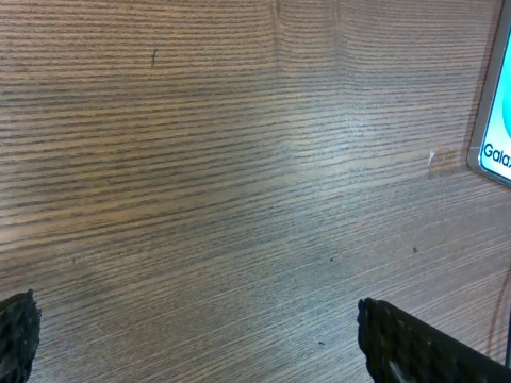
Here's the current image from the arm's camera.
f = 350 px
Question: How far ahead along the tool axis is the phone near (507,152) from the TCP?
A. 14.0 centimetres
B. 9.6 centimetres
C. 30.0 centimetres
D. 20.5 centimetres
Answer: A

Question: Is the phone near (507,152) left or right of the gripper, and by how much?
A. right 19.6 centimetres
B. left 19.6 centimetres
Answer: A

